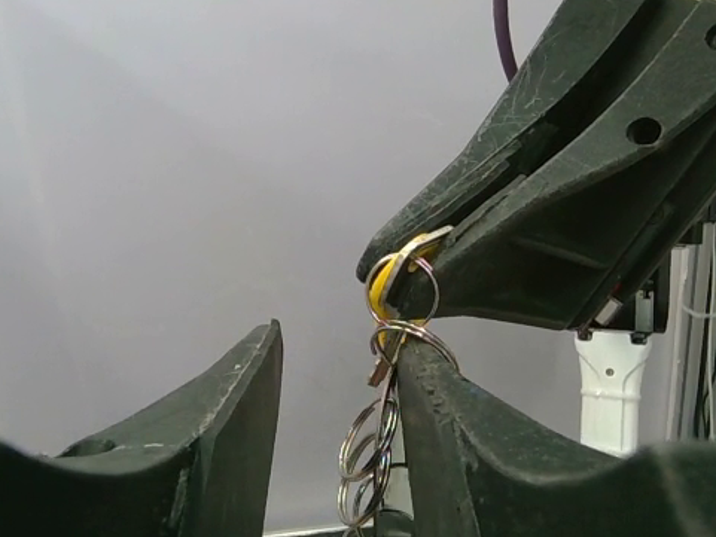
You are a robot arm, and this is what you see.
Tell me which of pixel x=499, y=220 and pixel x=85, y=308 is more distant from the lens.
pixel x=85, y=308

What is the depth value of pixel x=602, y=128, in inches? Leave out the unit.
6.1

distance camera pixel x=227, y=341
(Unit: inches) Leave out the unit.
28.6

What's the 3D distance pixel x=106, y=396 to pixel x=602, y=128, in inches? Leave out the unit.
28.7

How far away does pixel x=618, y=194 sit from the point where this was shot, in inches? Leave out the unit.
6.8

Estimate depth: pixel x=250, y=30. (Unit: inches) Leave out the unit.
24.5

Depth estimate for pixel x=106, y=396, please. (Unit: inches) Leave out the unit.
29.0

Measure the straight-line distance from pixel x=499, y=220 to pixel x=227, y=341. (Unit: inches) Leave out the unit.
24.5

